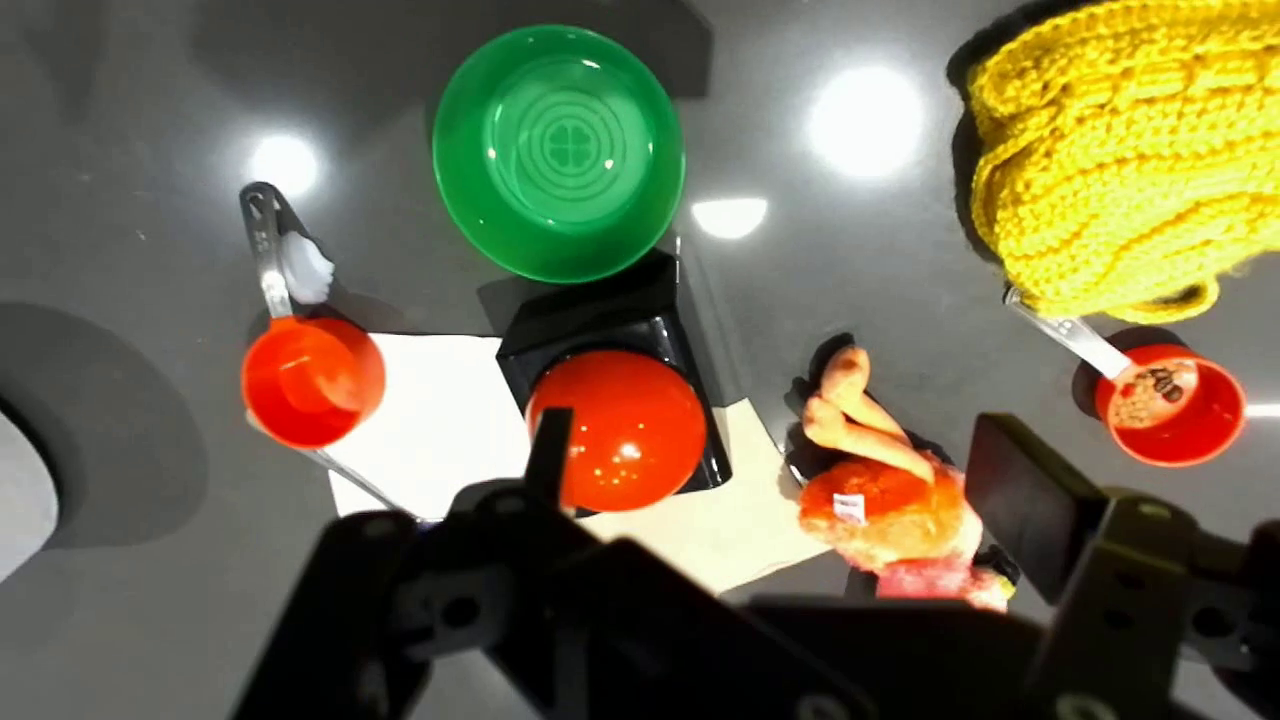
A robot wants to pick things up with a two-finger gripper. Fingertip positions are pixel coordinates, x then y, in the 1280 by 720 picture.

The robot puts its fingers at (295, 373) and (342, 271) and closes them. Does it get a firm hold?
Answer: No

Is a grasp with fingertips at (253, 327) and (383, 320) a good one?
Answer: Yes

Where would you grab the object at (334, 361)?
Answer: [[256, 311], [383, 314]]

